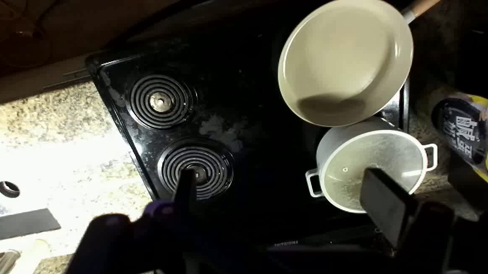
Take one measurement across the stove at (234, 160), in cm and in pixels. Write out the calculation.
Real size ≈ 58.8 cm
Endpoints: (191, 33), (263, 243)
Size in the image = √((263 - 191)² + (243 - 33)²) = 222 px
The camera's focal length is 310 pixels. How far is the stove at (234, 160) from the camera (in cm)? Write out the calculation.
Distance = focal length × real size / size in the image = 310 × 58.8 / 222 = 82.1 cm
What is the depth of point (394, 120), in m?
0.826
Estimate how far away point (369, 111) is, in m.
0.751
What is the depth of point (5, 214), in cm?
128.6
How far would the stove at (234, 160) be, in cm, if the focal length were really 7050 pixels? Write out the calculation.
Distance = focal length × real size / size in the image = 7050 × 58.8 / 222 = 1867.3 cm
